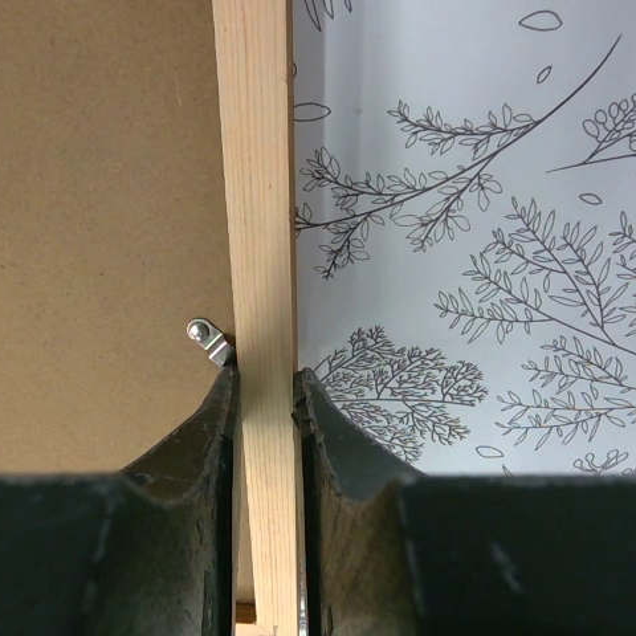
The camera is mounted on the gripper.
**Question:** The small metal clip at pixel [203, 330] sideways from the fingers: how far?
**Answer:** Left 0.7 in

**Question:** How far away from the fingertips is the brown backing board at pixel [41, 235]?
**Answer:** 3.0 in

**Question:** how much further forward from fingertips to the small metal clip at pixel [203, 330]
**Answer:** 0.5 in

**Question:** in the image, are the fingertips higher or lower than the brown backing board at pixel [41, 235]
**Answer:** Lower

